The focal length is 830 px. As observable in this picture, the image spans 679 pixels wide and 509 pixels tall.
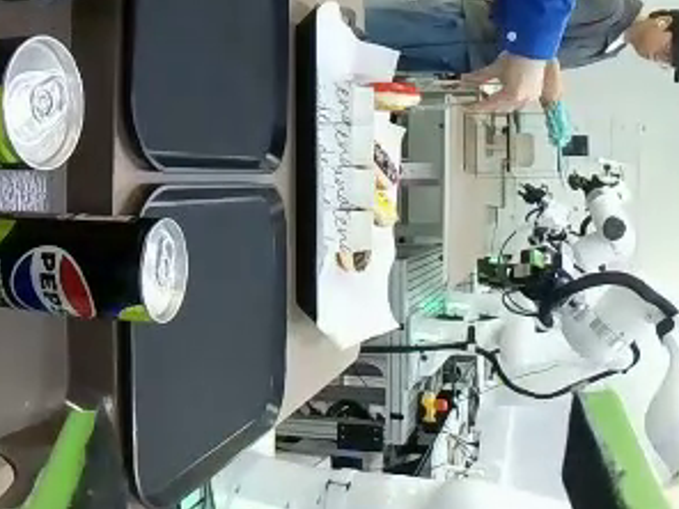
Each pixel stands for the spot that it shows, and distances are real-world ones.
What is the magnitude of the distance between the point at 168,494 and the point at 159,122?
306 millimetres

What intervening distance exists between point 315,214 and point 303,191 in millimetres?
32

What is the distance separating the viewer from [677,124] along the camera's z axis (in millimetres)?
4914

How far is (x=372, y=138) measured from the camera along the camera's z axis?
43.87 inches

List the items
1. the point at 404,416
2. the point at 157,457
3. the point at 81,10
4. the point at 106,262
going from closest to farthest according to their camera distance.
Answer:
the point at 106,262 < the point at 81,10 < the point at 157,457 < the point at 404,416

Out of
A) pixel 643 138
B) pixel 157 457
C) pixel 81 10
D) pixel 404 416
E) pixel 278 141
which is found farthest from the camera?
pixel 643 138

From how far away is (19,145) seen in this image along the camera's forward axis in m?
0.287

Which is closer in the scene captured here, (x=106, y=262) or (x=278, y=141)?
(x=106, y=262)

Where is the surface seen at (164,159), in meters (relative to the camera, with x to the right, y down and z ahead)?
(-0.140, -0.075, 0.647)

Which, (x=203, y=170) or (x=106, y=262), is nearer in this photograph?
(x=106, y=262)

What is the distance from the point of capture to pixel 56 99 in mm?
307

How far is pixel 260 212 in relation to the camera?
2.807 feet

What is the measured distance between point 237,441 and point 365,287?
36.1cm

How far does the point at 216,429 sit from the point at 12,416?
1.054ft

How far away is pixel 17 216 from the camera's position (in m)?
0.415

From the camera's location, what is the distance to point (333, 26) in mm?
986

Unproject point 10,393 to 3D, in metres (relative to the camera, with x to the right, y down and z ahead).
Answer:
(-0.194, 0.085, 0.461)

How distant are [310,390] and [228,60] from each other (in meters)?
0.491

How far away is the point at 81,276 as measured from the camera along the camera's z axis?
38.7 cm

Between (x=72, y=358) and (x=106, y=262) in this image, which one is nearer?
(x=106, y=262)

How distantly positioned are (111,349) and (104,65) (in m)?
0.189

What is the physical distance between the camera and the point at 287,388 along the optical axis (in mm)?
980

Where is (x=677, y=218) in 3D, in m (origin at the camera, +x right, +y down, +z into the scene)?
(2.164, -0.198, 4.999)
